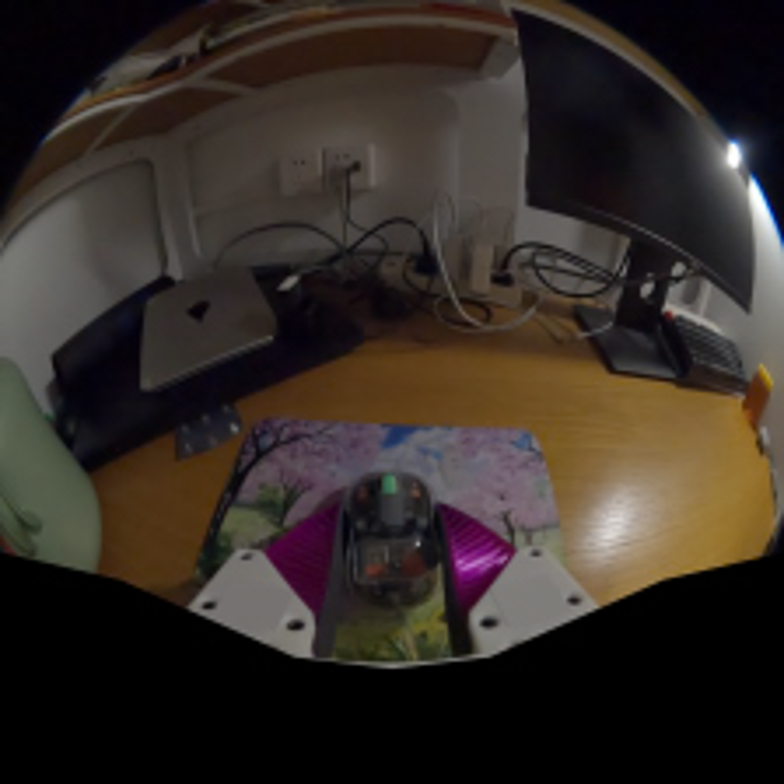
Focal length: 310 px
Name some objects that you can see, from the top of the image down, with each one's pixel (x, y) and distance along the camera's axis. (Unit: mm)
white wall socket: [337, 162], 415 mm
white wall socket: [299, 169], 422 mm
white power adapter: [481, 271], 401 mm
black cable: [614, 278], 374 mm
silver laptop: [190, 327], 319 mm
cherry blossom mouse pad: [285, 470], 233 mm

